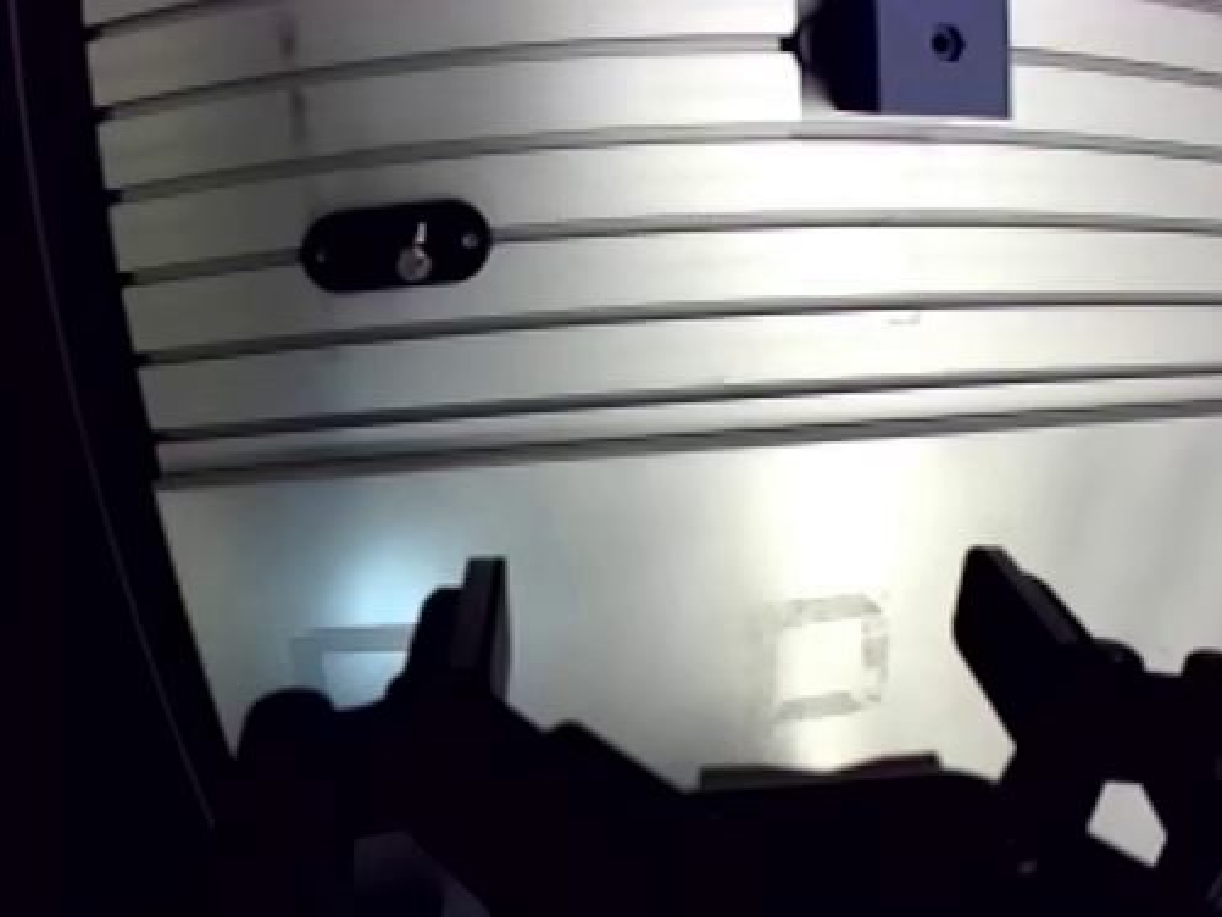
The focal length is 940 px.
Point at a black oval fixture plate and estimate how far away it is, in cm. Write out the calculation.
Pixel: (410, 242)
Edge pixels: (300, 254), (492, 238)
Size in the image = sqrt((492 - 300)^2 + (254 - 238)^2) = 193 px
Physical size ≈ 10.6 cm
Distance from the camera = focal length * physical size / size in the image = 940 * 10.6 / 193 = 51.6 cm
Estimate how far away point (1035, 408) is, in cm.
55.0
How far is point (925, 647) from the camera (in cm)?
60.2
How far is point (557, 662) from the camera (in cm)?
59.3
